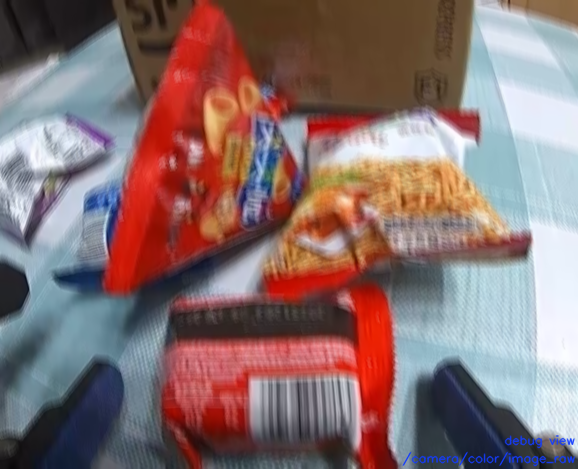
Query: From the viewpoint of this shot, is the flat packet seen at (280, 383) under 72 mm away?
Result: No
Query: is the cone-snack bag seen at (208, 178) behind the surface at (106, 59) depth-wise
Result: No
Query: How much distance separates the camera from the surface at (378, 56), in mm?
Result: 179
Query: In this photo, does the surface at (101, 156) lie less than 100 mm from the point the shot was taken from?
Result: No
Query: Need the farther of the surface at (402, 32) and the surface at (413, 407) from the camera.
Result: surface at (402, 32)
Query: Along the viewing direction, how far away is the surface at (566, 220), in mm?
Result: 153
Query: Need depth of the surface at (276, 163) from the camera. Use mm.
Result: 135
